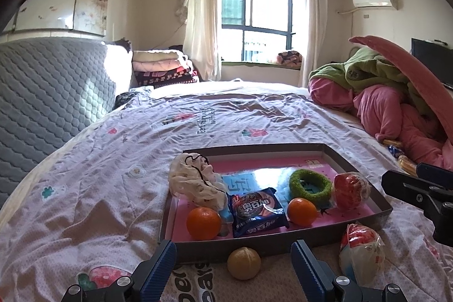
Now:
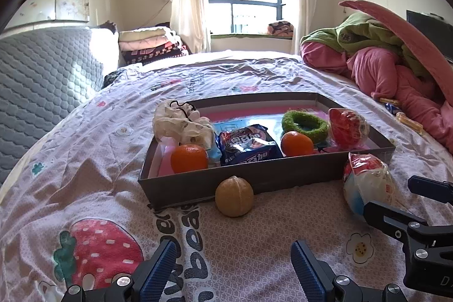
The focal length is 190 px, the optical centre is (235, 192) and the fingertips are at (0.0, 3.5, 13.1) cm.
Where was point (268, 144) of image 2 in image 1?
[276, 212]
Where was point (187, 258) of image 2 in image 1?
out of view
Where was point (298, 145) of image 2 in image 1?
[302, 214]
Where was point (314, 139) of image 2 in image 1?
[317, 203]
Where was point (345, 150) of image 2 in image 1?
[345, 216]
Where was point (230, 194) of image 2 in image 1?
[241, 264]
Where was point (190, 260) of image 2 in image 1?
out of view
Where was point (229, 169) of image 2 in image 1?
[240, 241]
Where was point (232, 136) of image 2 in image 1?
[244, 201]
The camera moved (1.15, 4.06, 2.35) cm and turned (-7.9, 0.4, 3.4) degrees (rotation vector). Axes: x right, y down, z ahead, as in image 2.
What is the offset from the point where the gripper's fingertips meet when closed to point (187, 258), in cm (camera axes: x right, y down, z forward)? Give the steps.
Same point in image 1: out of view, so can't triangulate
Depth by eye ≈ 12.6 cm
Right of the camera ≈ -3.4 cm
Down from the camera ≈ 4.7 cm
From the fingertips = (right, down, depth) - fingertips = (-3.4, 4.7, 12.6) - (0.0, 3.5, 13.1) = (-3.4, 1.2, -0.5) cm
Between the fingers? maybe
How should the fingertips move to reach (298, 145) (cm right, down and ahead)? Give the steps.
Same point in image 1: (302, 214)
Lens distortion: too large to triangulate
Depth by eye ≈ 19.0 cm
Right of the camera ≈ 6.6 cm
Down from the camera ≈ -5.0 cm
From the fingertips = (right, down, depth) - fingertips = (6.6, -5.0, 19.0) - (0.0, 3.5, 13.1) = (6.6, -8.5, 5.9) cm
Between the fingers? no
